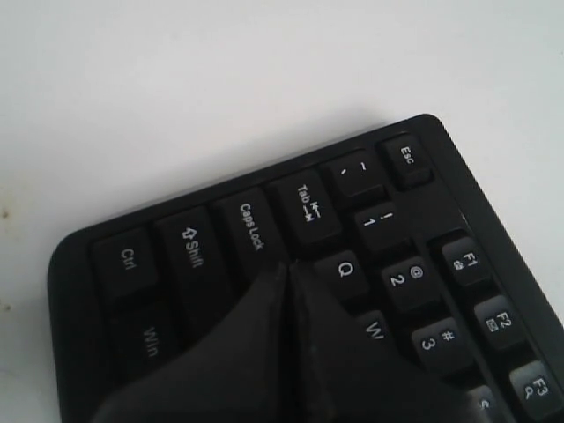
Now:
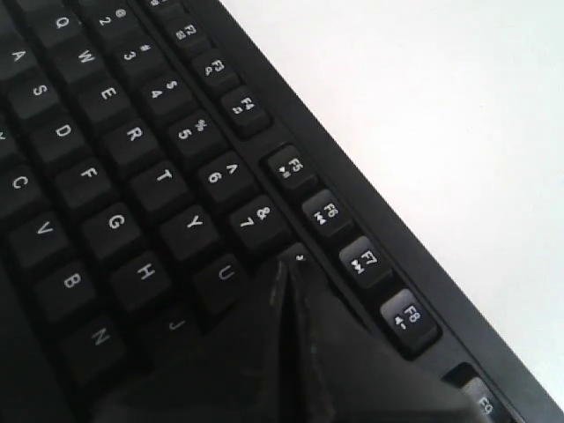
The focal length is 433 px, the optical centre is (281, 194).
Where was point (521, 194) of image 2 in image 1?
out of view
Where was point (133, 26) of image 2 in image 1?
[431, 296]
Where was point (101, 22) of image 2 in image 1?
[392, 280]
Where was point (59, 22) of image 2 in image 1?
[341, 268]
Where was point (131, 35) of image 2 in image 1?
[428, 308]
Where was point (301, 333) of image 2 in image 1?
on the gripper
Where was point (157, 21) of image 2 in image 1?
[459, 293]
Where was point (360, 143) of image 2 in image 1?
out of view
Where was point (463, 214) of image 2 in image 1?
out of view
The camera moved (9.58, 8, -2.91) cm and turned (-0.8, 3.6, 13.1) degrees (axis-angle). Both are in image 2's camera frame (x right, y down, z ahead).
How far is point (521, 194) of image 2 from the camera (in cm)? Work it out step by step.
In image 1: out of view, so can't triangulate
Estimated depth ≈ 16.0 cm
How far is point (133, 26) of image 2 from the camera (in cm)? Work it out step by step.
In image 1: (431, 296)
Lens distortion: small
Without the rotation = (431, 296) rotated by (0.8, -3.6, -13.1) degrees = (419, 255)
Disparity in x = 419 - 133 = 286 px
Pixels from centre = 419 - 281 = 138 px
Depth = (focal length * move right - pixels from centre * move ahead) / disparity = (433 * 9.58 - 138 * (-2.91)) / 286 = (4148.14 - (-401.58)) / 286 = 4549.72 / 286 = 15.9 cm
